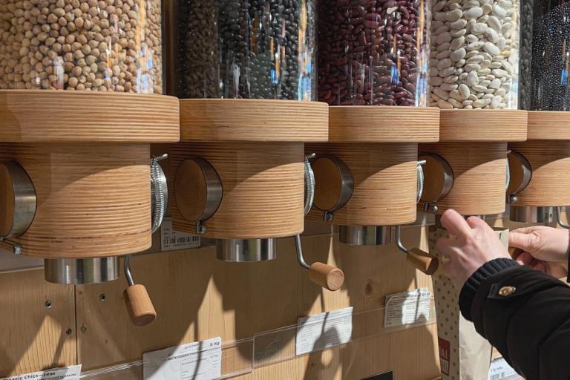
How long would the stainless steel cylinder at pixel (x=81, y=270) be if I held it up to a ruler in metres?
Approximately 0.079 m
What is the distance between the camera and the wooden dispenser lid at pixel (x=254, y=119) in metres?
Approximately 1.092 m
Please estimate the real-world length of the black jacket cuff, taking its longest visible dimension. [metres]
Approximately 0.088 m
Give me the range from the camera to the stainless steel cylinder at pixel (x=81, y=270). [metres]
Approximately 1.040 m
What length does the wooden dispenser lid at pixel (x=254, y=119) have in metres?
Approximately 0.163 m
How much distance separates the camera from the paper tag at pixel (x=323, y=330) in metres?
Approximately 1.508 m
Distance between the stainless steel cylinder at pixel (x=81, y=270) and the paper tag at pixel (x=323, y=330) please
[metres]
Approximately 0.560 m
